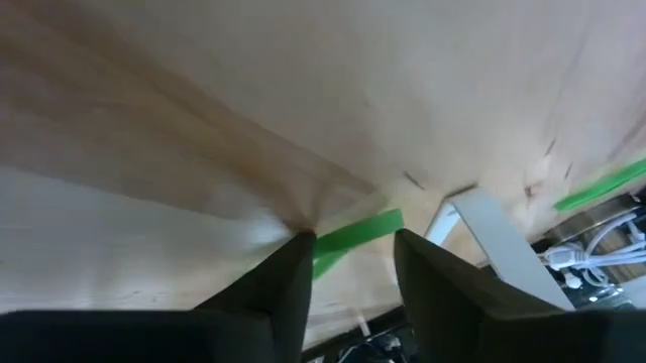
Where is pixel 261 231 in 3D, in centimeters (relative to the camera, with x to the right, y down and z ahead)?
(-1.9, 1.4, 9.7)

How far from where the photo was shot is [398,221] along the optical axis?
0.381 feet

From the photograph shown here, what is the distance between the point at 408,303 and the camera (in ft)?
0.296

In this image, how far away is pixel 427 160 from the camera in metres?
0.098

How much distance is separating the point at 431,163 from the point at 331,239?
0.042m

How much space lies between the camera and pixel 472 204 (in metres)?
0.133

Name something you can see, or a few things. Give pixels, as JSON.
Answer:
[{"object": "bright green band", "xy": [365, 226]}]

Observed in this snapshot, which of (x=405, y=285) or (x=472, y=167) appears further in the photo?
(x=472, y=167)

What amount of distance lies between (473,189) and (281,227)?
84 millimetres

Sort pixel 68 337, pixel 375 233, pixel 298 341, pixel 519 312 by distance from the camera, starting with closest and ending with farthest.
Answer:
pixel 68 337, pixel 519 312, pixel 298 341, pixel 375 233

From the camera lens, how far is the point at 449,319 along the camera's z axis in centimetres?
6.8

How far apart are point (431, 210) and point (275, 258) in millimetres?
80

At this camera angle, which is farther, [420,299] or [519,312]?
[420,299]

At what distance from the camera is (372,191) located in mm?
101

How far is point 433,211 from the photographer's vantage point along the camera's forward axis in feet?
0.456

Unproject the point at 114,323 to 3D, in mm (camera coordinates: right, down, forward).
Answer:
(-22, 15, 34)

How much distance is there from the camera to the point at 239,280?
0.223ft

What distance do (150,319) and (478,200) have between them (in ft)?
0.423
